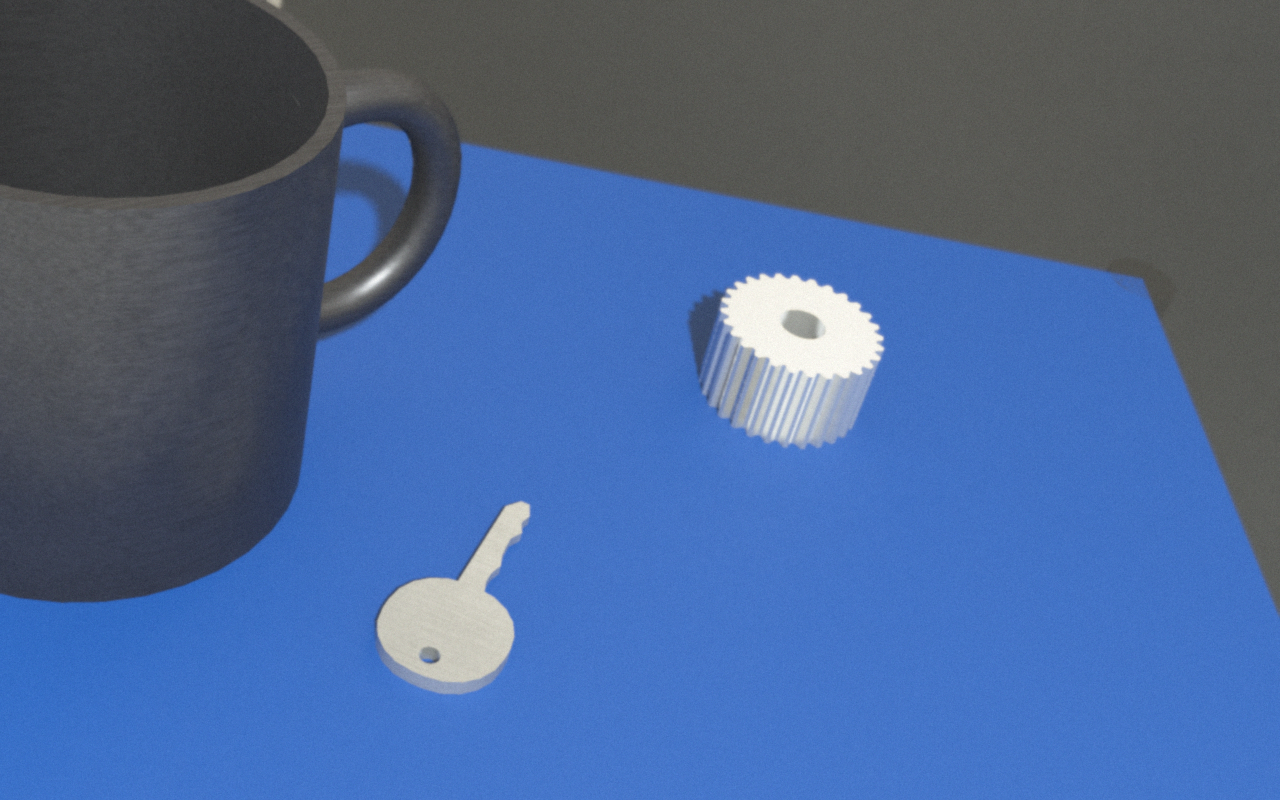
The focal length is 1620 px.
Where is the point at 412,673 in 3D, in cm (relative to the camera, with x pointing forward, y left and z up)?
(28.7, 4.0, -4.9)

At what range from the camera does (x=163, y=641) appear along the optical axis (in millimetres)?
284

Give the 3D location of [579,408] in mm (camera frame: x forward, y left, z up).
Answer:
(358, 13, -2)

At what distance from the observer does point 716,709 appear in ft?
0.984

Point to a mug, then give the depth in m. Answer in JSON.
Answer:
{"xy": [176, 289], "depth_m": 0.250}

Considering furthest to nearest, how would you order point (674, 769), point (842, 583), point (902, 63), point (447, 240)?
point (902, 63) → point (447, 240) → point (842, 583) → point (674, 769)

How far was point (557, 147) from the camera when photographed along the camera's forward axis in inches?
45.60

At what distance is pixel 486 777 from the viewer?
27.7 cm

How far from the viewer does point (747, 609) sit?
32.2cm

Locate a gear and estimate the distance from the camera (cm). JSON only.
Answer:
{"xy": [790, 360], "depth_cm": 35.4}

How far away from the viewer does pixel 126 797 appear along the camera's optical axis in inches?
10.16

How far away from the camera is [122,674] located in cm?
27.6

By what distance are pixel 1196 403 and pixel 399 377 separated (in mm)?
522

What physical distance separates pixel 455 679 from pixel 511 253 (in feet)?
0.460

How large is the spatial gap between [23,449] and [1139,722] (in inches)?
8.49

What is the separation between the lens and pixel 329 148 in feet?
0.864

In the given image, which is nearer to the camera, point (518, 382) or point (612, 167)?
point (518, 382)

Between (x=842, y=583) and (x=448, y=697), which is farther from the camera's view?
(x=842, y=583)

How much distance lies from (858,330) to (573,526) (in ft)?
0.281
